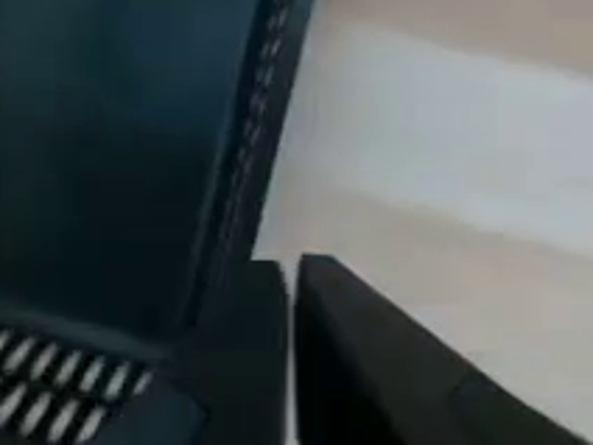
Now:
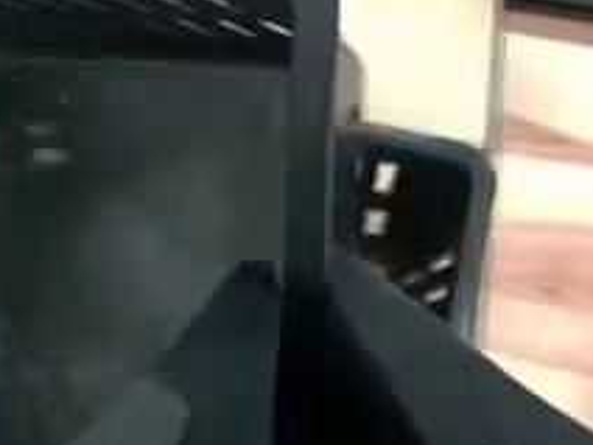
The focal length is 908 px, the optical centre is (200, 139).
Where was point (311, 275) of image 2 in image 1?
on the gripper
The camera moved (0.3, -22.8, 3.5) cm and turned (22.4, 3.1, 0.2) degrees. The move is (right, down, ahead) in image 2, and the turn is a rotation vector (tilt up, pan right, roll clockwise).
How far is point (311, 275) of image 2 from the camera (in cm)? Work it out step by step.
Match in image 1: it moves with the camera, so can't triangulate
Depth by eye ≈ 9.3 cm
